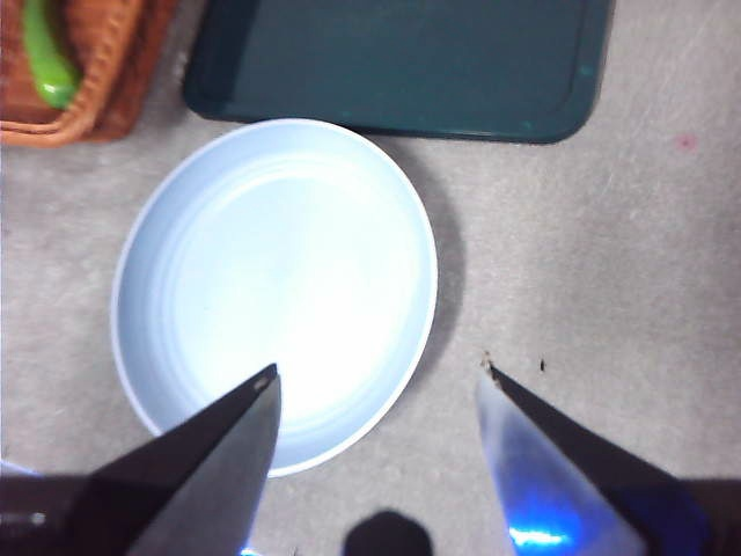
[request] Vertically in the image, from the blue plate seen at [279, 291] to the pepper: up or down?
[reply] up
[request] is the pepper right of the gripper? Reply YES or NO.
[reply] NO
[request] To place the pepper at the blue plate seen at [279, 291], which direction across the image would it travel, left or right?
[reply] right
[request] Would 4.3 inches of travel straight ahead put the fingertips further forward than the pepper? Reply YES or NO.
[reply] NO
